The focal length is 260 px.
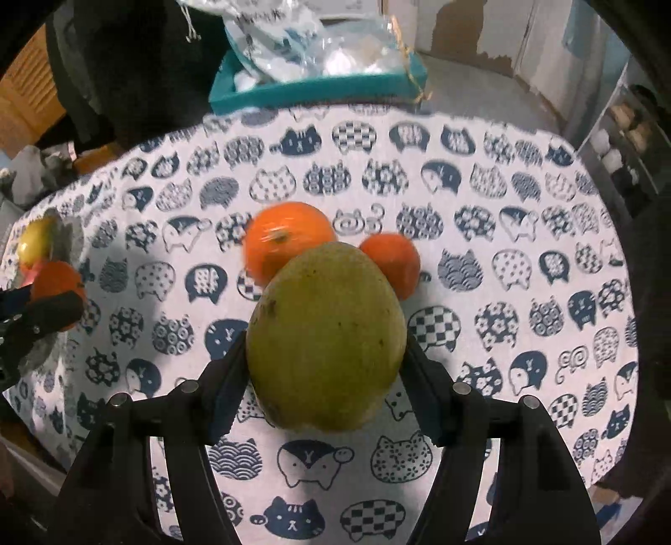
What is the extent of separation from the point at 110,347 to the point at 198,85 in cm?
56.0

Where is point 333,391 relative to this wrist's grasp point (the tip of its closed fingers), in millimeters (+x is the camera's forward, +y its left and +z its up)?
(-51, -2, -3)

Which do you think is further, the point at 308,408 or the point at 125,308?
the point at 125,308

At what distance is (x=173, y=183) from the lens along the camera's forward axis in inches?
8.78

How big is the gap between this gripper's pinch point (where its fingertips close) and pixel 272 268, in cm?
5.3

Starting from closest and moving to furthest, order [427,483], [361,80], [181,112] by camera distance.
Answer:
[427,483] → [361,80] → [181,112]

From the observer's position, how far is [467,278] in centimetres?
17.8

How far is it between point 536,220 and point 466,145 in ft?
0.33

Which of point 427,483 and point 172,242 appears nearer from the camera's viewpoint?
point 427,483

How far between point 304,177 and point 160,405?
200mm

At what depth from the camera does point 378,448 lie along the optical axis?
0.13 metres

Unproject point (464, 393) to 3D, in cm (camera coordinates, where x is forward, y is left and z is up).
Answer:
(6.6, -4.4, -3.8)

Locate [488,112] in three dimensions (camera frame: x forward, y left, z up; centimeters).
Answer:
(78.0, -69.6, 67.1)

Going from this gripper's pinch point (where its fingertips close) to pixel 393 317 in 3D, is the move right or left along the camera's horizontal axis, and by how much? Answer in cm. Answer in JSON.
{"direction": "right", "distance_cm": 2.3}

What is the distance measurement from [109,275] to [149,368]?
0.10 meters

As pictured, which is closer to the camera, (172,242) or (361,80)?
(172,242)

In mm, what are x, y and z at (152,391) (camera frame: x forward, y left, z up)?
(156, 137, -96)

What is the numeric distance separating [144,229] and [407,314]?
9.65 inches

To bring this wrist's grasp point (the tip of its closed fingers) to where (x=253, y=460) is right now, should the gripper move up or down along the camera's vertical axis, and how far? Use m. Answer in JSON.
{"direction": "down", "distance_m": 0.091}

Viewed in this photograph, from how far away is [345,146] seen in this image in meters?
0.22

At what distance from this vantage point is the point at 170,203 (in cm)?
21.5

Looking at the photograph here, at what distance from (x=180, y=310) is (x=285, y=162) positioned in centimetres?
15.7

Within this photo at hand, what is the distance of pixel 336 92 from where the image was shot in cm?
32.1

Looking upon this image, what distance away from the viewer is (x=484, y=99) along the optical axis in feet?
2.70

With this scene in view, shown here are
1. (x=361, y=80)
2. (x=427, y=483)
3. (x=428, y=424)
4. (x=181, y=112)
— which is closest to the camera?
(x=428, y=424)

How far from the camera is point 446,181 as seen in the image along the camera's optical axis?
0.20 m

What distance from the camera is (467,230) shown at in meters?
0.19
